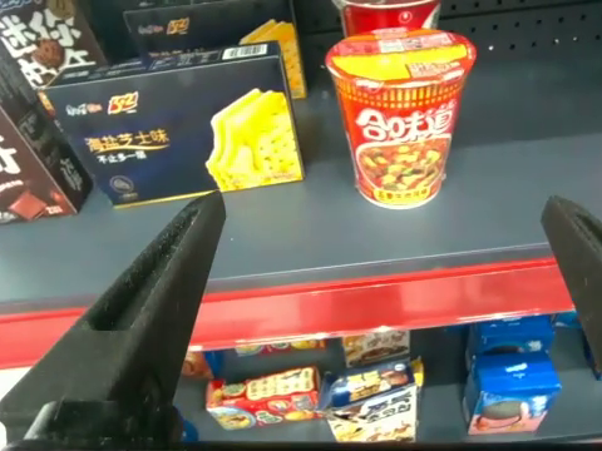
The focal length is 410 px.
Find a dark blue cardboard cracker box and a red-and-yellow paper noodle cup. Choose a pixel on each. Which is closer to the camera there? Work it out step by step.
Dark blue cardboard cracker box: at (164, 125), depth ≈ 29.5 cm
Red-and-yellow paper noodle cup: at (398, 113), depth ≈ 24.6 cm
Depths: 24.6 < 29.5
Closer: red-and-yellow paper noodle cup
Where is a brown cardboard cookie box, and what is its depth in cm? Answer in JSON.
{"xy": [1, 113], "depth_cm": 27.4}
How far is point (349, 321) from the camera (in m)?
0.28
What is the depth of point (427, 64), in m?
0.25
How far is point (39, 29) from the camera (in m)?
0.37
